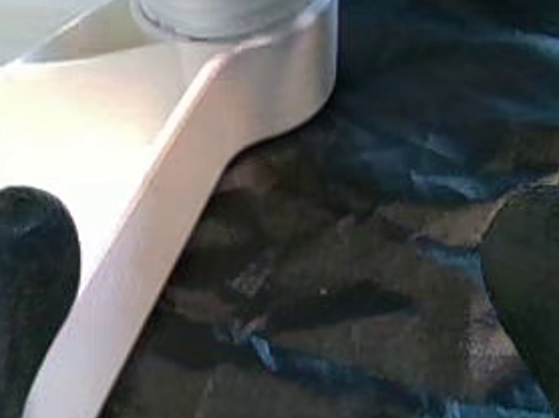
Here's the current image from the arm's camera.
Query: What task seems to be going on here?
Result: The gripper seems to be lining up with a pale, smooth part that has a round end, perhaps to grasp it.
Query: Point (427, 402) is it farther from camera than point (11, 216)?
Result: Yes
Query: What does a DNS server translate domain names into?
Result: IP addresses
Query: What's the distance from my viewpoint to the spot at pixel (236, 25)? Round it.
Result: 8in, roughly.
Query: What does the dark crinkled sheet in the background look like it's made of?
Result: It looks like thin, shiny plastic, similar to a bin bag or tarp.
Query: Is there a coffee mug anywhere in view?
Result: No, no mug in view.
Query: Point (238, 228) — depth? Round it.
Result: Looks like 8in.
